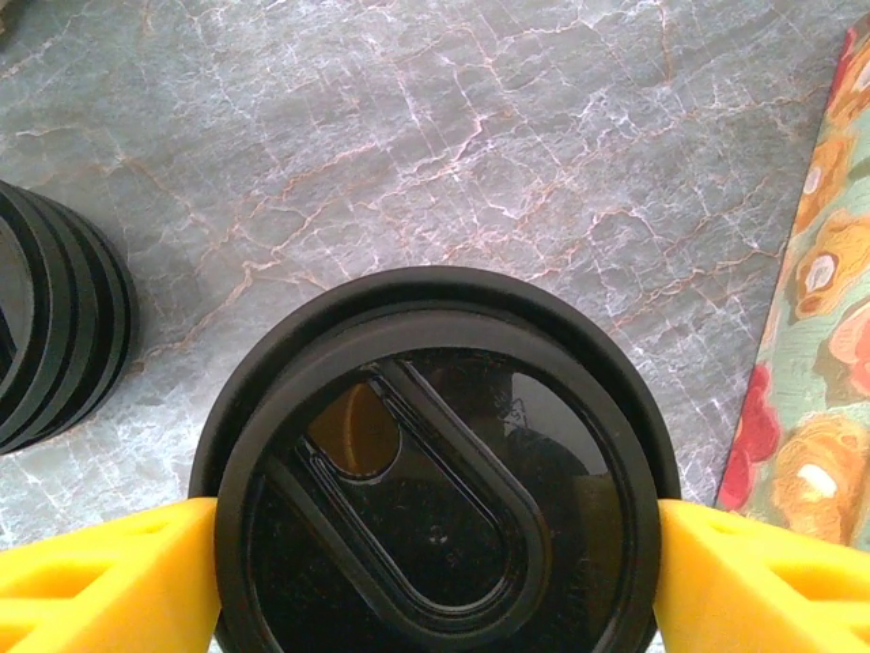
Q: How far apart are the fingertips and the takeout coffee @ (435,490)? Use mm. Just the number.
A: 6
